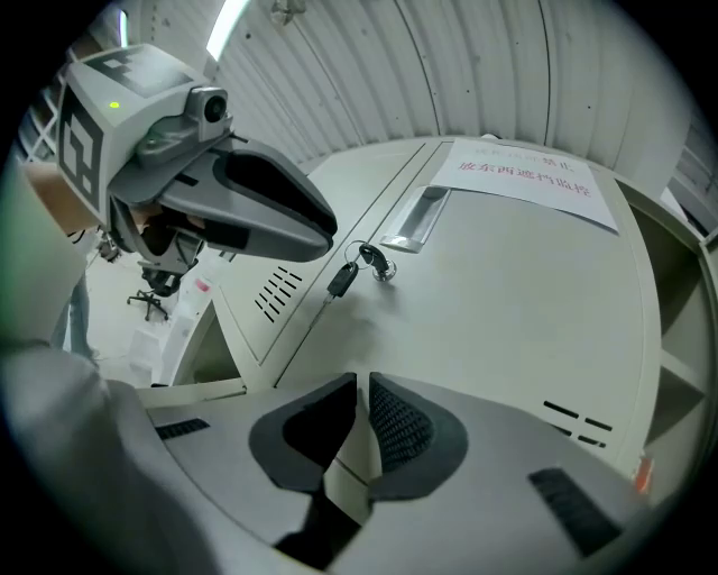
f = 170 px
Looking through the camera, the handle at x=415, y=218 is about 6 inches away.
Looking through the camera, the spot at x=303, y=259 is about 5 inches away.
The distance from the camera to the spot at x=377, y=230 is 7 inches.
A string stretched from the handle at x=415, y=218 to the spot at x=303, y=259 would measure 5 inches.
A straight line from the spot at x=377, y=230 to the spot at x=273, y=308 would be 6 inches long.
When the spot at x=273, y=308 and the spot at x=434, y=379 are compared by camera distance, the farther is the spot at x=273, y=308.
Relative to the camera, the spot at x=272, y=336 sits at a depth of 6 inches.
